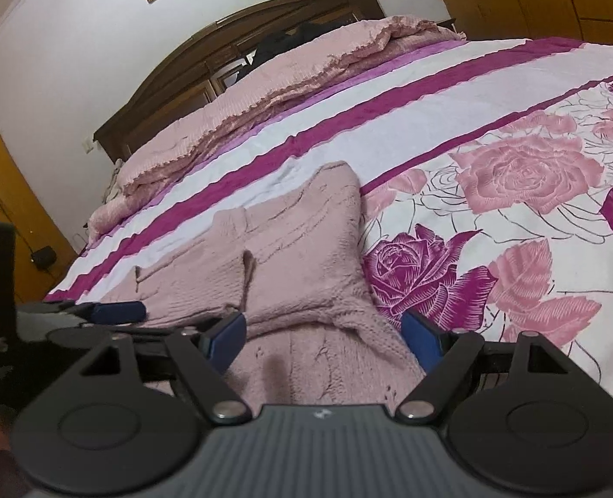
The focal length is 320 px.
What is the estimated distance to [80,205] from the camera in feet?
7.06

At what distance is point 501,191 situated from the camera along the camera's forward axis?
7.19 inches

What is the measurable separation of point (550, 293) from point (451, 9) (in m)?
2.35

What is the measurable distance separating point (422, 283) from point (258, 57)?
182.3 centimetres

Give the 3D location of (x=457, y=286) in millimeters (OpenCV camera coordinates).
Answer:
(75, 20, 148)

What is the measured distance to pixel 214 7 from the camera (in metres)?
1.56

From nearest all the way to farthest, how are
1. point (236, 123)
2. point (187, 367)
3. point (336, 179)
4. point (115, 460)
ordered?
point (115, 460)
point (187, 367)
point (336, 179)
point (236, 123)

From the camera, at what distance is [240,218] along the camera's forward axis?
0.35m

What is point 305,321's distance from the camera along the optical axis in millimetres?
174

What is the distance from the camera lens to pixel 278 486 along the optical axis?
1.52 inches

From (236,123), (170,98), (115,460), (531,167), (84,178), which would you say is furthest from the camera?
(84,178)

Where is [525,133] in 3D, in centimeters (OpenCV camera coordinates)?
(19.0, -10.0, 22.0)

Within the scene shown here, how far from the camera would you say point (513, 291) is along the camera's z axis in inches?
4.92

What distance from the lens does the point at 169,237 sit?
474 mm

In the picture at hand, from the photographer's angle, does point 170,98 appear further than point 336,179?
Yes

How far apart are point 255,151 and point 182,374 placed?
2.255 feet

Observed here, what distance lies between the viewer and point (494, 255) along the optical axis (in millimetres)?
148

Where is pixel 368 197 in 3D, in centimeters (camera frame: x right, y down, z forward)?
(5.1, -4.3, 26.2)

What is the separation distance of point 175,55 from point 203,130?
1.16 m

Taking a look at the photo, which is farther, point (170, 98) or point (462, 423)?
point (170, 98)

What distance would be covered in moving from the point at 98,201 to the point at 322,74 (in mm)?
2088

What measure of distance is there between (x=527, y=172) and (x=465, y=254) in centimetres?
9.1
